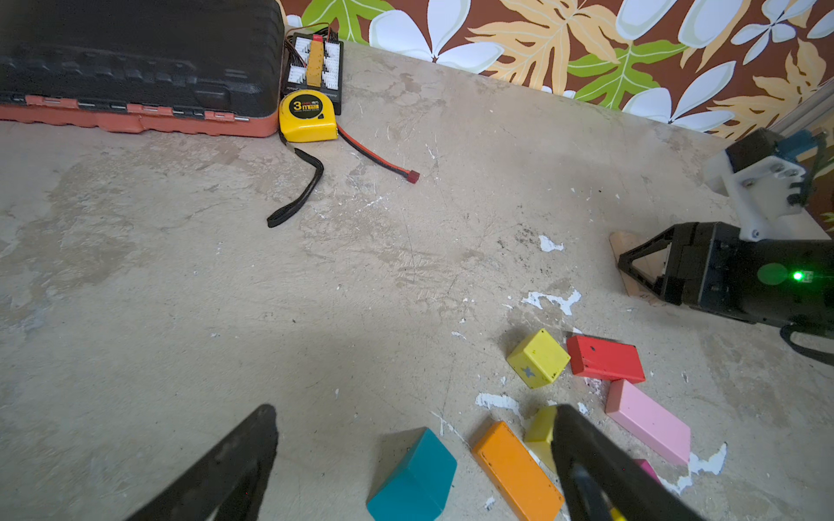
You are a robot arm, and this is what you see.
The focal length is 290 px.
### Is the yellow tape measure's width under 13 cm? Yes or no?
yes

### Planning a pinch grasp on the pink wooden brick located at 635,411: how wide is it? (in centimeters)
~3 cm

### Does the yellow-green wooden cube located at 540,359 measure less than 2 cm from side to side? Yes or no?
no

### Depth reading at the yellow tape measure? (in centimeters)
~31 cm

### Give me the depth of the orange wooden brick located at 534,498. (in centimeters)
~19 cm

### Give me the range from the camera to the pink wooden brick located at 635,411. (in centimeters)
~24 cm

